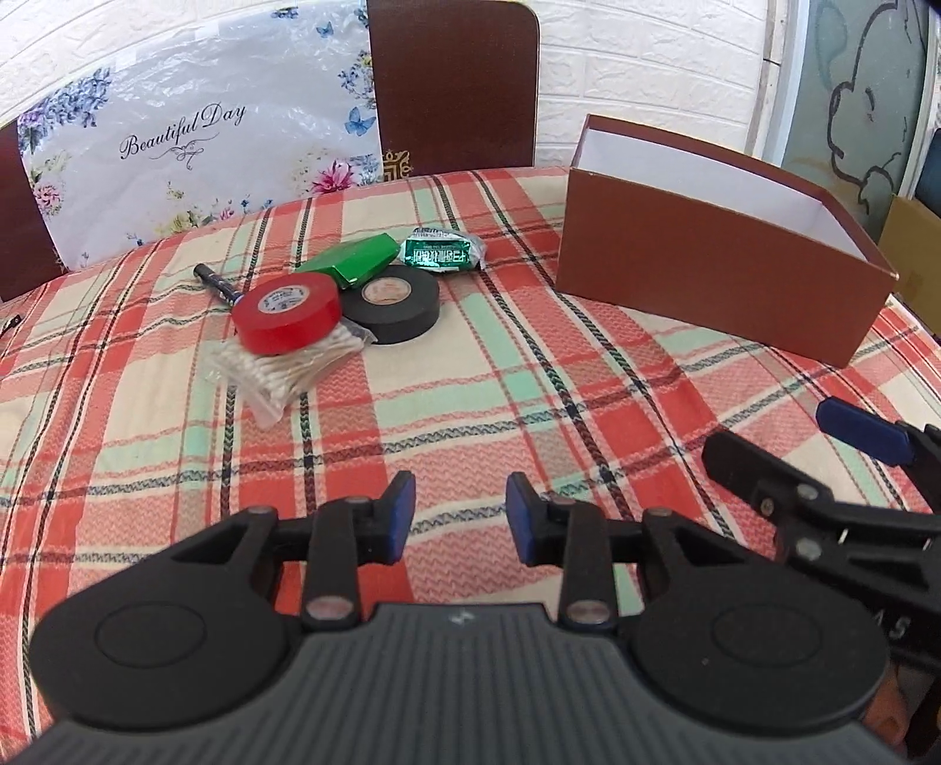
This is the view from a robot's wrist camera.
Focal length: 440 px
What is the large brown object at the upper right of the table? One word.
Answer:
Box
Tell me the actual length of the green foil packet seen at [443, 250]. Answer in centimeters. A rough figure will do.
Answer:
6
Now determine: the flowered plastic bag seen at [194, 142] or the dark pen seen at [216, 281], which is farther from the camera?
Answer:
flowered plastic bag
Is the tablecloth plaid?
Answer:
Yes, it's plaid.
From the camera, how far is the black tape roll seen at [390, 303] in centimeters? A rough figure will do.
Answer:
29
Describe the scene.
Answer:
A table with a red, cream and green plaid cloth holds rolls of tape, a bag of cotton swabs, a dark pen and small green packages. An open brown box sits to the right, and a white brick-patterned wall is behind. Black gripper jaws reach in from the bottom.
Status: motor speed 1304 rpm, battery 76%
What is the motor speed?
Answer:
The motor speed is 1304 rpm.
Looking at the green foil packet seen at [443, 250], how wide is it in centimeters? A rough figure will do.
Answer:
3
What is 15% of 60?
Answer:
It's 9.
